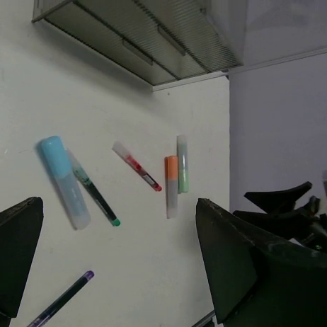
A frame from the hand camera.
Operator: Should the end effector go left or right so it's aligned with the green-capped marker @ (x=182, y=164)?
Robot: Right
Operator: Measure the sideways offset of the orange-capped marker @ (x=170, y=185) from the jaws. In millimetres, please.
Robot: Right 85 millimetres
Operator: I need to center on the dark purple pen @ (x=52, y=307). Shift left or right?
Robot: Left
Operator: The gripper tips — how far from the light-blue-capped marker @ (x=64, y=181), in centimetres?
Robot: 18.1 centimetres
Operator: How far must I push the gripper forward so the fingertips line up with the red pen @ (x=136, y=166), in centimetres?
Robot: 20.8 centimetres
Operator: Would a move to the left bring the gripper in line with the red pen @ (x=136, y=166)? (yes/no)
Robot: No
